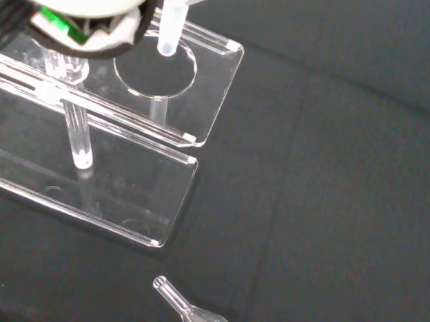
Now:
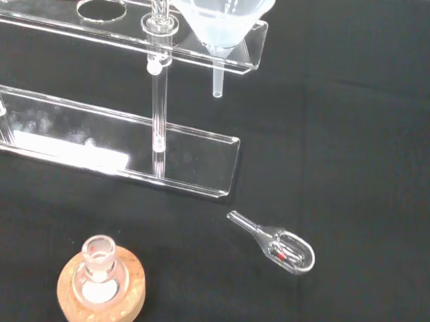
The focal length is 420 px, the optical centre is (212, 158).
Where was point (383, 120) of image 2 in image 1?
[391, 154]
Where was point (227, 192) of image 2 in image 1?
[162, 243]
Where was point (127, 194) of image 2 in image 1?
[25, 228]
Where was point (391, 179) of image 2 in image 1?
[381, 244]
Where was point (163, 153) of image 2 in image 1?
[90, 171]
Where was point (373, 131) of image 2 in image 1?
[374, 168]
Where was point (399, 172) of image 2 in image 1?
[392, 235]
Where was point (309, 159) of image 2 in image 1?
[283, 201]
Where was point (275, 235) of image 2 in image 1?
out of view
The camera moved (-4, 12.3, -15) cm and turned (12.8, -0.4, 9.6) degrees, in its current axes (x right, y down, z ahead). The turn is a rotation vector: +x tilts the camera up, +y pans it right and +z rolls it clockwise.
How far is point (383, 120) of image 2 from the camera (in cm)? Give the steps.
In image 1: (391, 154)
Lens distortion: small
Corrected for the turn = (391, 154) rotated by (-12.8, 0.4, -9.6) degrees = (402, 218)
Parallax in y = 218 − 120 = 98 px
Pixels from centre = 218 − 158 = 60 px
Depth = (focal length × move down − pixels from centre × move ahead) ÷ parallax = (420 × 12.3 − 60 × (-15)) ÷ 98 = (5166 − (-900)) ÷ 98 = 6066 ÷ 98 = 61.9 cm
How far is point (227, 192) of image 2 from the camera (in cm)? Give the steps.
In image 1: (162, 243)
Lens distortion: small
Corrected for the turn = (162, 243) rotated by (-12.8, 0.4, -9.6) degrees = (186, 354)
Parallax in y = 354 − 192 = 162 px
Pixels from centre = 354 − 158 = 196 px
Depth = (focal length × move down − pixels from centre × move ahead) ÷ parallax = (420 × 12.3 − 196 × (-15)) ÷ 162 = (5166 − (-2940)) ÷ 162 = 8106 ÷ 162 = 50.0 cm
